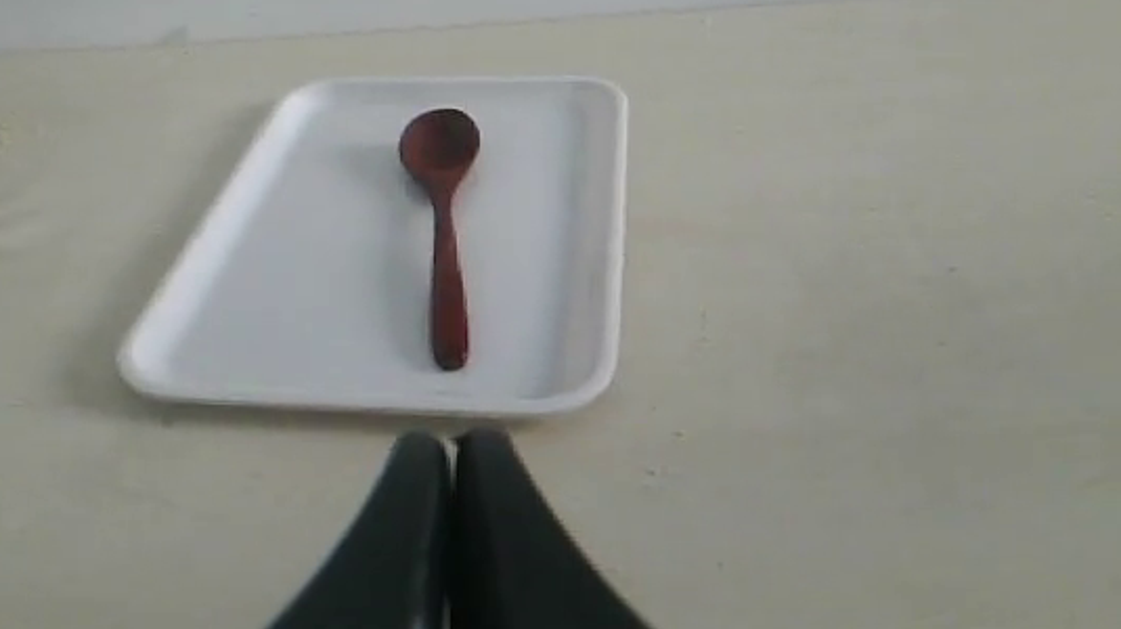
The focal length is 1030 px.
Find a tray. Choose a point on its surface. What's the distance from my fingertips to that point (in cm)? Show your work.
Where the fingertips would meet: pixel (453, 502), depth: about 12.0 cm
Tray: pixel (288, 305), depth: about 44.5 cm
Ahead = object depth - fingertip depth = 44.5 - 12.0 = 32.5 cm
Right of the fingertips: about -7.3 cm
Down from the fingertips: about 0.1 cm
Distance = sqrt(ahead^2 + right^2 + down^2) = sqrt(32.5^2 + (-7.3)^2 + 0.1^2) = 33.3 cm
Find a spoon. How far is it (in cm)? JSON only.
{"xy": [443, 141], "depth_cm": 52.5}
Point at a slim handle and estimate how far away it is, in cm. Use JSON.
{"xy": [447, 277], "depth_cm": 44.2}
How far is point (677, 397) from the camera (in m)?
0.384
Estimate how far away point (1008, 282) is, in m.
0.425
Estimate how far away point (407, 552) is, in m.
0.088
